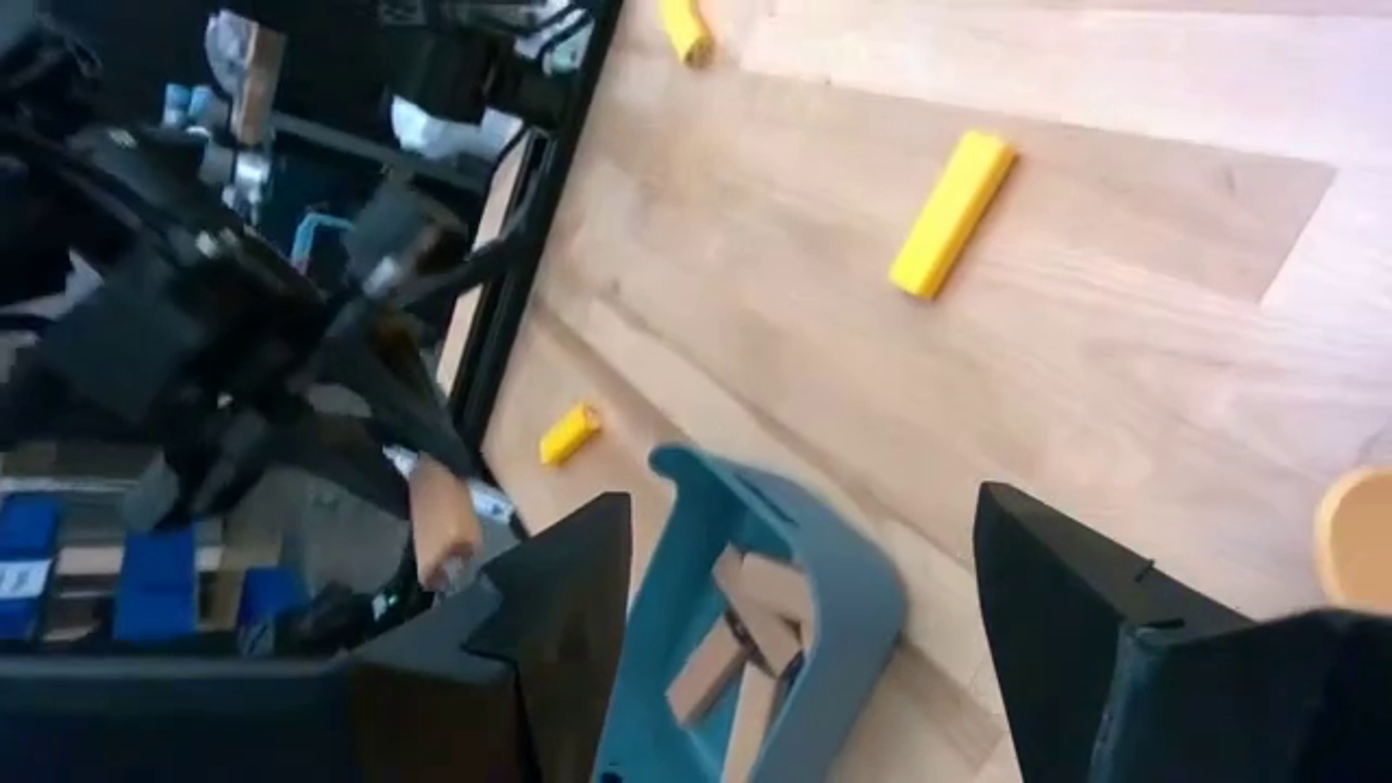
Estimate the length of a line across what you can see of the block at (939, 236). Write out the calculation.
Physical size ≈ 7.6 cm
Opposite edges: (909, 293), (993, 138)
Size in pixels = √((993 − 909)² + (293 − 138)²) = 176 px
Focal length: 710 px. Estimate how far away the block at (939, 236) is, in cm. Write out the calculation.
Depth = focal length × physical size ÷ size in pixels = 710 × 7.6 ÷ 176 = 30.7 cm
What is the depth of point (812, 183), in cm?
41.2
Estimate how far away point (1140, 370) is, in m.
0.26
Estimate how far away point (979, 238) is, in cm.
32.4
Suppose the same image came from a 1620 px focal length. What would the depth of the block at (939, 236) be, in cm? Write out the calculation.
Depth = focal length × physical size ÷ size in pixels = 1620 × 7.6 ÷ 176 = 70.0 cm
